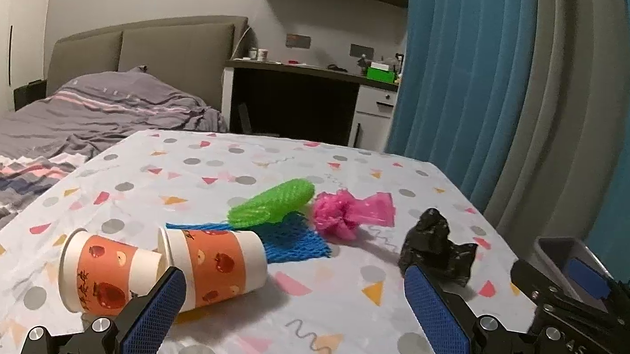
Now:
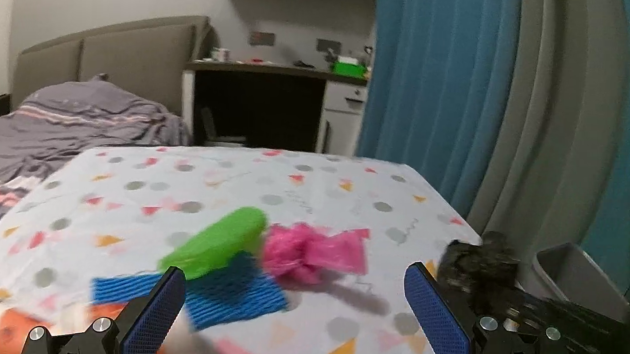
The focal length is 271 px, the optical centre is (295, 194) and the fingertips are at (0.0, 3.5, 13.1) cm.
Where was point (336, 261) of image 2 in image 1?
[372, 216]
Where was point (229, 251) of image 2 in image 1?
[285, 207]
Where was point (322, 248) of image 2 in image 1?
[360, 208]
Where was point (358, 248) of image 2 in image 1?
[390, 207]
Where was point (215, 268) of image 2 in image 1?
[271, 222]
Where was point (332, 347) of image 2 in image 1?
[365, 285]
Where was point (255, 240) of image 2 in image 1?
[304, 204]
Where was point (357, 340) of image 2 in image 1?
[384, 283]
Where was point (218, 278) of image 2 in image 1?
[274, 229]
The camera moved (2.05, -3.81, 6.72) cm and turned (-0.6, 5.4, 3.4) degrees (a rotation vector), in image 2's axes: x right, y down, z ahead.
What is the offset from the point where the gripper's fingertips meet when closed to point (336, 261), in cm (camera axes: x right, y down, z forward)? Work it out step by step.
Match in image 1: (372, 216)
Lens distortion: small
Without the rotation = (372, 216) rotated by (0.6, -5.4, -3.4) degrees = (346, 209)
Parallax in y = 209 - 261 = -52 px
Pixels from centre = 209 - 194 = 15 px
Depth = (focal length * move down - pixels from centre * move ahead) / parallax = (271 * (-3.81) - 15 * 6.72) / (-52) = (-1032.51 - 100.8) / (-52) = -1133.31 / (-52) = 21.8 cm
Right of the camera ≈ 3.4 cm
Down from the camera ≈ 5.6 cm
From the fingertips = (right, down, depth) - fingertips = (3.4, 5.6, 21.8) - (0.0, 3.5, 13.1) = (3.4, 2.1, 8.7) cm
Between the fingers? no
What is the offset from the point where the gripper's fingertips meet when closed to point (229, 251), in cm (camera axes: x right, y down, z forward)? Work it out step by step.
Match in image 1: (285, 207)
Lens distortion: small
Without the rotation = (285, 207) rotated by (0.6, -5.4, -3.4) degrees = (260, 206)
Parallax in y = 206 - 251 = -45 px
Pixels from centre = 206 - 194 = 12 px
Depth = (focal length * move down - pixels from centre * move ahead) / parallax = (271 * (-3.81) - 12 * 6.72) / (-45) = (-1032.51 - 80.64) / (-45) = -1113.15 / (-45) = 24.7 cm
Right of the camera ≈ -6.3 cm
Down from the camera ≈ 5.4 cm
From the fingertips = (right, down, depth) - fingertips = (-6.3, 5.4, 24.7) - (0.0, 3.5, 13.1) = (-6.3, 1.9, 11.6) cm
Between the fingers? no
